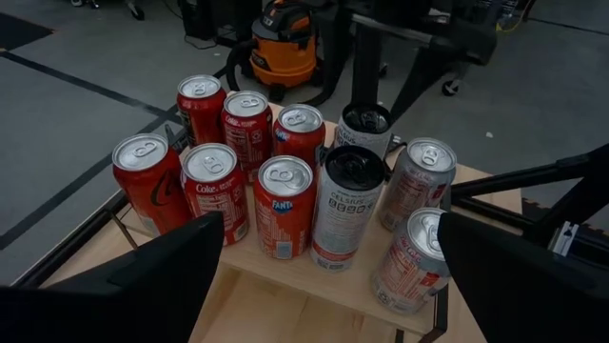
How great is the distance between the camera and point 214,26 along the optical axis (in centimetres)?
270.0

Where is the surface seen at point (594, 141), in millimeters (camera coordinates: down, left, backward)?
(-231, -2017, -2138)

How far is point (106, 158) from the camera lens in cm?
175.5

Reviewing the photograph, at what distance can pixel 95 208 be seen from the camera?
1.53 meters

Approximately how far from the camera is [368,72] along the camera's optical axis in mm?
354

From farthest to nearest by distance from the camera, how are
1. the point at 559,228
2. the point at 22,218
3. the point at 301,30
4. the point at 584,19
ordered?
the point at 584,19 → the point at 301,30 → the point at 22,218 → the point at 559,228

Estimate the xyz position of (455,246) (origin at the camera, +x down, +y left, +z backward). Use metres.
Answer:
(0.023, -0.047, -0.097)

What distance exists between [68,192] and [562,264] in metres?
1.99

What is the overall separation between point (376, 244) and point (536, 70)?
3311 millimetres

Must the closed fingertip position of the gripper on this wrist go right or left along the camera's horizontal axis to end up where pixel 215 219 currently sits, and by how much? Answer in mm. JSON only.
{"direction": "left", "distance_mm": 39}

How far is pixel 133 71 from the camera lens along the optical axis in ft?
7.74

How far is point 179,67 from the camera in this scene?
2452mm

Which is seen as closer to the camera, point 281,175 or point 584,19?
point 281,175

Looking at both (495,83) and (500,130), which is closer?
(500,130)

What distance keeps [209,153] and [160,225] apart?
0.381ft

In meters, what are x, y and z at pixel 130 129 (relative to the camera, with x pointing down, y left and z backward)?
(-0.287, 1.111, -1.936)

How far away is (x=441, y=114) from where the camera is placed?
223.1 centimetres

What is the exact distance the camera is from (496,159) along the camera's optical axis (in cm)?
194.2

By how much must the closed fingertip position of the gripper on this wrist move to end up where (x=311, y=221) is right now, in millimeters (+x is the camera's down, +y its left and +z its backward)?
(32, 5, -228)

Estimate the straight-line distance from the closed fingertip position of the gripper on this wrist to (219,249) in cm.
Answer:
4.0

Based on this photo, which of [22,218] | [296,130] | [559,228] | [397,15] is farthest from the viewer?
[22,218]

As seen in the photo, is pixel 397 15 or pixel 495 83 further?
pixel 495 83

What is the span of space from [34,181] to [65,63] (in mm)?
1255

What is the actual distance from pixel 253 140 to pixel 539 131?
2497 millimetres

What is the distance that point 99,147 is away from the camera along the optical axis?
1809 mm

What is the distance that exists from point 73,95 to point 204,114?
231.2 cm

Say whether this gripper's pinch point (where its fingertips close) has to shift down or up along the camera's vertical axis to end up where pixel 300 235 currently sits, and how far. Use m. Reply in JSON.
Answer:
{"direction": "down", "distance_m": 0.048}
